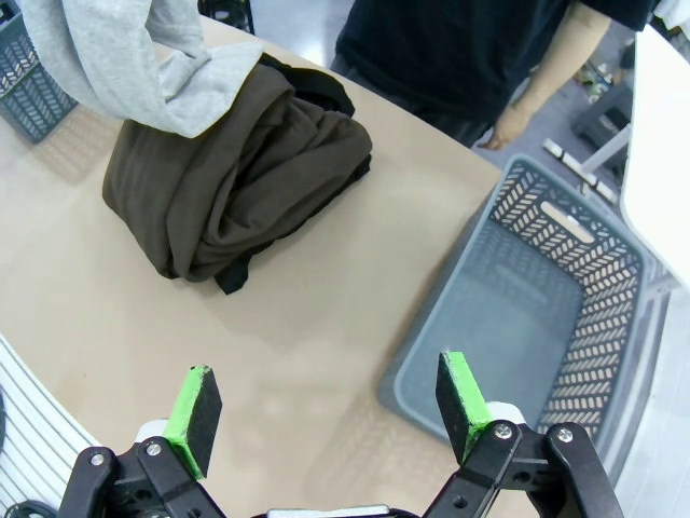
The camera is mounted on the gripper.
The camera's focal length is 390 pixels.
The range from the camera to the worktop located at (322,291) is 44.4 centimeters.
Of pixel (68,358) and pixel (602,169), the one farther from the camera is pixel (602,169).
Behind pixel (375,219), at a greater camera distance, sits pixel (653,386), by 87.1 centimeters.
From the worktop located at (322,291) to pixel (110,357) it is 25.9 centimeters.
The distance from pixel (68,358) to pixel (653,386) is 205.5 centimeters.
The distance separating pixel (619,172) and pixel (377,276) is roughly 211.6 centimeters.
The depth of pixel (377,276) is 46.0 centimeters.
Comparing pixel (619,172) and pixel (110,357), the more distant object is pixel (619,172).
